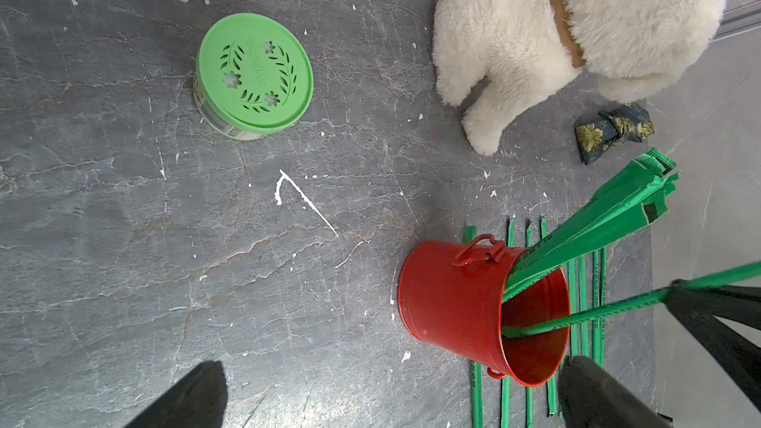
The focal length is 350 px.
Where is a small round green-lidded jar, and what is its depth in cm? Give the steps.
Pixel: (253, 65)
Edges: (196, 71), (312, 83)
Apparent size = sqrt((312 - 196)^2 + (83 - 71)^2) = 117 px
Real size: about 6.7 cm
Distance from the camera = focal length * real size / apparent size = 350 * 6.7 / 117 = 20.0 cm
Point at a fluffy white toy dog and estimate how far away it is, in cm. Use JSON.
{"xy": [627, 17], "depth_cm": 26.6}
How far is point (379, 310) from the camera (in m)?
0.311
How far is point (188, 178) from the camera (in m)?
0.231
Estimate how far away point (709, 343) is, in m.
0.208
